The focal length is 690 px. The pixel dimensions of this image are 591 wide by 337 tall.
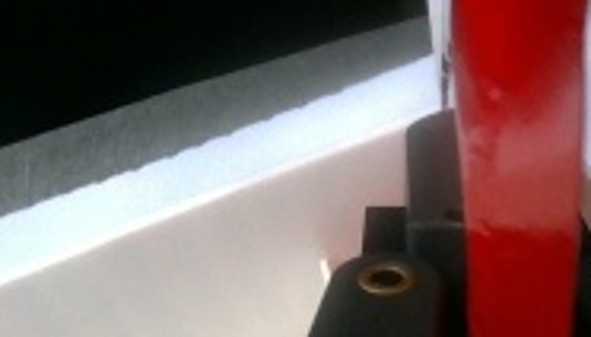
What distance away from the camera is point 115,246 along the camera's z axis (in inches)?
7.53

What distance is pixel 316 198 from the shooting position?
7.72 inches

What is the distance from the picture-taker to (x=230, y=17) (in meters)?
1.148

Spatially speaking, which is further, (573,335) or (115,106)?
(115,106)

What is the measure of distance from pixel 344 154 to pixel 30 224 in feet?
0.703

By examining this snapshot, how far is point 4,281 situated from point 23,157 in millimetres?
1438

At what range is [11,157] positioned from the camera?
1.553m

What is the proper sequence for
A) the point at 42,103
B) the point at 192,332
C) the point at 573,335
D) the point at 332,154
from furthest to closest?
1. the point at 42,103
2. the point at 192,332
3. the point at 332,154
4. the point at 573,335

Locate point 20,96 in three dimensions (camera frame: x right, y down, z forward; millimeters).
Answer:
(-436, -117, 1179)

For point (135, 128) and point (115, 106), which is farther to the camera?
point (135, 128)

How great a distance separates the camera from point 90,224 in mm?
338

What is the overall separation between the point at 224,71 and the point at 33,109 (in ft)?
1.028

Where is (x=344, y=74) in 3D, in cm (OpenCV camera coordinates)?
(10.2, -18.7, 136.7)

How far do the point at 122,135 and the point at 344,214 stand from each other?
135.2 centimetres

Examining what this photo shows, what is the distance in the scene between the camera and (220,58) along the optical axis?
3.955 ft

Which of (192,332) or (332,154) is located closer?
(332,154)

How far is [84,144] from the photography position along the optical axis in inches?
59.63

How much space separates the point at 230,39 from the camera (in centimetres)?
118.1

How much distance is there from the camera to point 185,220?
191mm

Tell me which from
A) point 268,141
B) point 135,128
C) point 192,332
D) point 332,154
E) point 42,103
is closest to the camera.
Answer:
point 332,154

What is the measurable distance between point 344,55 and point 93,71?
0.492 metres

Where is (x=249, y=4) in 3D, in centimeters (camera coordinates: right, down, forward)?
(-7.1, -26.8, 113.9)
